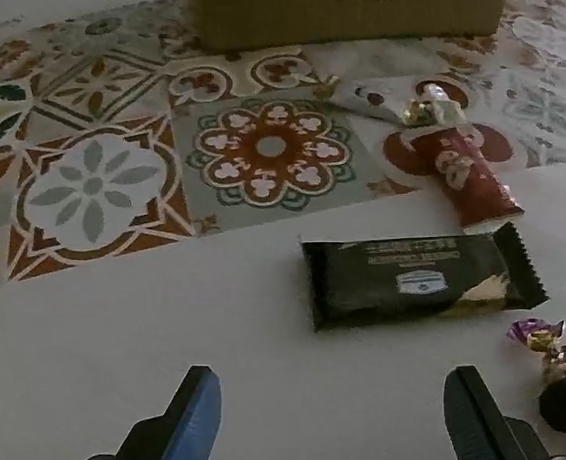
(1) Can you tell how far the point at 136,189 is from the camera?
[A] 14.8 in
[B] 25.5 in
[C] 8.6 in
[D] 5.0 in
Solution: [C] 8.6 in
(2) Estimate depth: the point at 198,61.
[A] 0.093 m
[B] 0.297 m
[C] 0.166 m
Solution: [B] 0.297 m
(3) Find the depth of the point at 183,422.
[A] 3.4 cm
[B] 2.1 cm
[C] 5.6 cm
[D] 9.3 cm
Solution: [D] 9.3 cm
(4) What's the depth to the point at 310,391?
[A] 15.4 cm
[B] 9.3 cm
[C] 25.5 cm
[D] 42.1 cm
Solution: [A] 15.4 cm
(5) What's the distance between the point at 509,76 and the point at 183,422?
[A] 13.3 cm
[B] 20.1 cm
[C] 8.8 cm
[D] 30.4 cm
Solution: [D] 30.4 cm
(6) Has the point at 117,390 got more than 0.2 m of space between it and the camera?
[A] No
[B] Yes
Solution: [A] No
